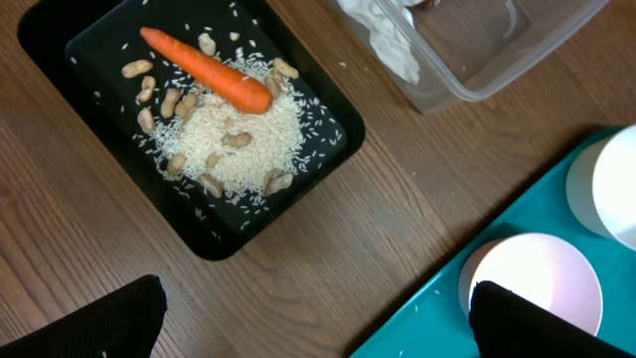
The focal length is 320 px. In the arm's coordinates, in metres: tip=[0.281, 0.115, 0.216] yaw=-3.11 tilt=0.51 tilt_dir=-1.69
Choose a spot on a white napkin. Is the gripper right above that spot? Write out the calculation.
White napkin: at (390, 43)
Going straight down, the gripper lands at: (298, 225)
Error right in the image ≈ 0.086 m
Error up in the image ≈ 0.177 m
Image right, in the arm's axes = (cos(yaw), sin(yaw)) = (cos(-3.11), sin(-3.11)) = (-1.000, -0.032)
Image up, in the arm's axes = (-sin(yaw), cos(yaw)) = (0.032, -1.000)
Move = error right * image right + error up * image up = 0.086 * (-1.000, -0.032) + 0.177 * (0.032, -1.000) = (-0.080, -0.180) m
Goal = tip + move = (0.281, 0.115) + (-0.080, -0.180) = (0.201, -0.065) m
Distance to move = sqrt((-0.080)^2 + (-0.180)^2) = 0.197 m
Lined up (within 0.02 m)? 0.197 >= 0.02, so no
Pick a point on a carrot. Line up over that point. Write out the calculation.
Carrot: at (237, 88)
Going straight down, the gripper lands at: (298, 225)
Error right in the image ≈ -0.056 m
Error up in the image ≈ 0.123 m
Image right, in the arm's axes = (cos(yaw), sin(yaw)) = (cos(-3.11), sin(-3.11)) = (-1.000, -0.032)
Image up, in the arm's axes = (-sin(yaw), cos(yaw)) = (0.032, -1.000)
Move = error right * image right + error up * image up = -0.056 * (-1.000, -0.032) + 0.123 * (0.032, -1.000) = (0.060, -0.121) m
Goal = tip + move = (0.281, 0.115) + (0.060, -0.121) = (0.341, -0.006) m
Distance to move = sqrt(0.060^2 + (-0.121)^2) = 0.135 m
Lined up already (within 0.02 m)? 0.135 >= 0.02, so no
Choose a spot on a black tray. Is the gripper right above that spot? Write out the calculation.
Black tray: at (45, 33)
Going straight down, the gripper lands at: (298, 225)
Error right in the image ≈ -0.232 m
Error up in the image ≈ 0.174 m
Image right, in the arm's axes = (cos(yaw), sin(yaw)) = (cos(-3.11), sin(-3.11)) = (-1.000, -0.032)
Image up, in the arm's axes = (-sin(yaw), cos(yaw)) = (0.032, -1.000)
Move = error right * image right + error up * image up = -0.232 * (-1.000, -0.032) + 0.174 * (0.032, -1.000) = (0.238, -0.167) m
Goal = tip + move = (0.281, 0.115) + (0.238, -0.167) = (0.519, -0.052) m
Distance to move = sqrt(0.238^2 + (-0.167)^2) = 0.291 m
Lined up (within 0.02 m)? 0.291 >= 0.02, so no
